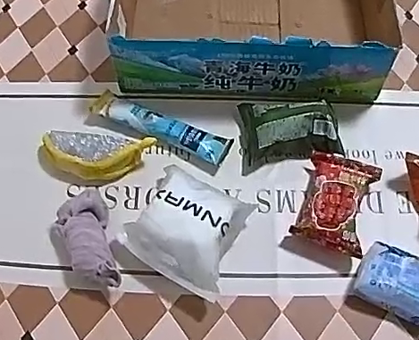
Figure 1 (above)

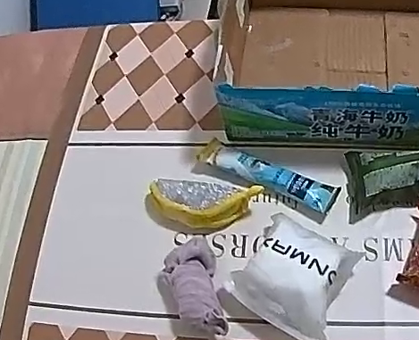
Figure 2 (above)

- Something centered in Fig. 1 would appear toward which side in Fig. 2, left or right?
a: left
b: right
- b: right
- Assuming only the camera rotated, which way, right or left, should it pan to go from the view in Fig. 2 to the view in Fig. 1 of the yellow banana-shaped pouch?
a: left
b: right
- b: right
